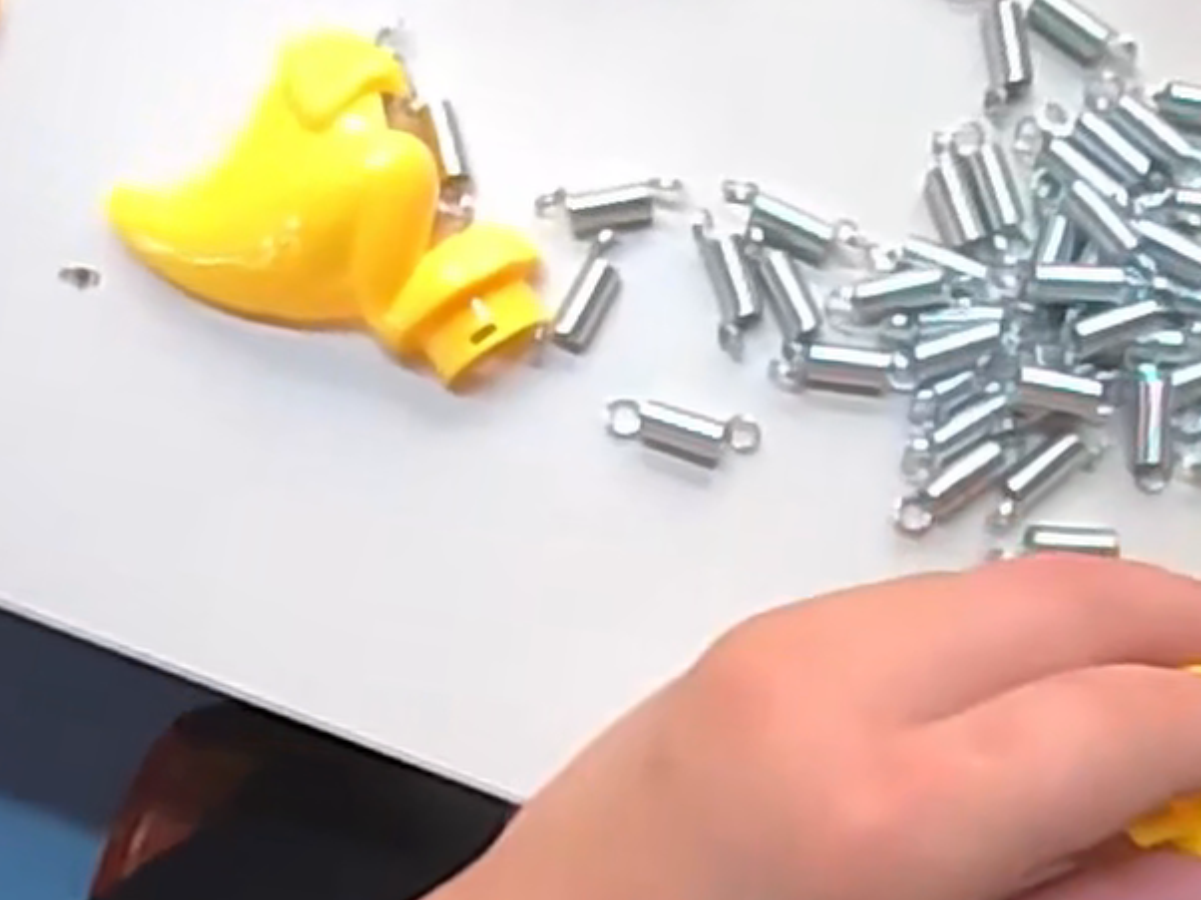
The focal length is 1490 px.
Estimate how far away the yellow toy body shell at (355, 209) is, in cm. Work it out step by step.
Edges: (283, 46), (538, 338)
Real size ≈ 7.0 cm
Apparent size = √((538 - 283)² + (338 - 46)²) = 388 px
Distance from the camera = focal length · real size / apparent size = 1490 · 7.0 / 388 = 26.9 cm
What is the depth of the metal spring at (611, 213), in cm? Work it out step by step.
Edges: (539, 215), (685, 196)
Real size ≈ 2.8 cm
Apparent size = √((685 - 539)² + (215 - 196)²) = 147 px
Distance from the camera = focal length · real size / apparent size = 1490 · 2.8 / 147 = 28.4 cm
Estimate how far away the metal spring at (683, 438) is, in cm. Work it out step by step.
Edges: (605, 418), (758, 448)
Real size ≈ 2.9 cm
Apparent size = √((758 - 605)² + (448 - 418)²) = 156 px
Distance from the camera = focal length · real size / apparent size = 1490 · 2.9 / 156 = 27.7 cm
